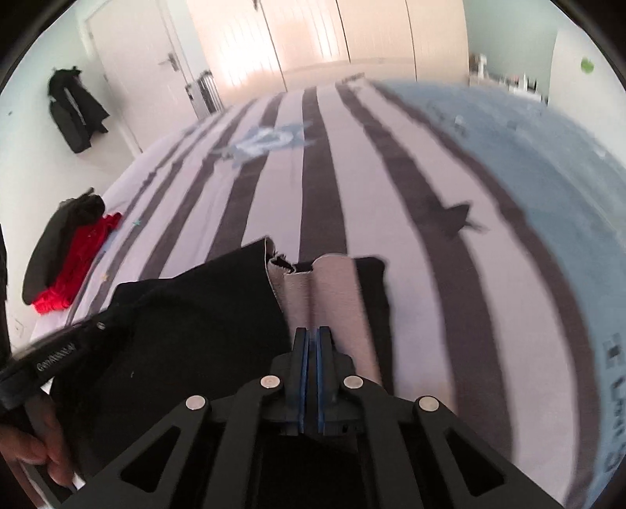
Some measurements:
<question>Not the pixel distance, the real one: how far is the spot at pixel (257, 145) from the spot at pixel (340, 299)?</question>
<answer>0.385 m</answer>
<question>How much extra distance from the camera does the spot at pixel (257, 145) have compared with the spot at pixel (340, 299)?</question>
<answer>0.273 m</answer>
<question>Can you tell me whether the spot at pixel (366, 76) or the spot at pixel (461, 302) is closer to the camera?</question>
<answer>The spot at pixel (461, 302)</answer>
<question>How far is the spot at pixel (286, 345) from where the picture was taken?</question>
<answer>0.122 m</answer>
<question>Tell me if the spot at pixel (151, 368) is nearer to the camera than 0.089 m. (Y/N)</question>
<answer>N</answer>
